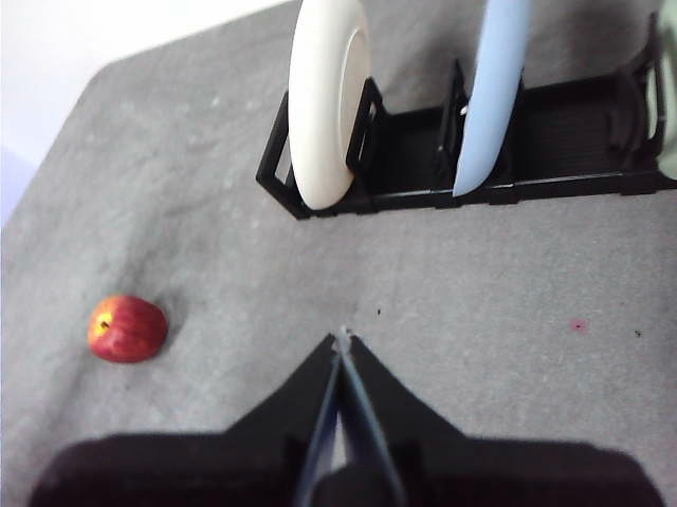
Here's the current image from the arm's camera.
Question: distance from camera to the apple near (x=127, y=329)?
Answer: Around 19.2 inches.

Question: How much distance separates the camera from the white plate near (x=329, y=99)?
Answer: Approximately 14.2 inches.

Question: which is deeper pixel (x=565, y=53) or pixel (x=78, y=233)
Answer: Pixel (x=78, y=233) lies farther out.

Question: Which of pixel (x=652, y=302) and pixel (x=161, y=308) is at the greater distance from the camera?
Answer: Pixel (x=161, y=308) is more distant.

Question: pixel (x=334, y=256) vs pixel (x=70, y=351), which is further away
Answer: Probably pixel (x=70, y=351).

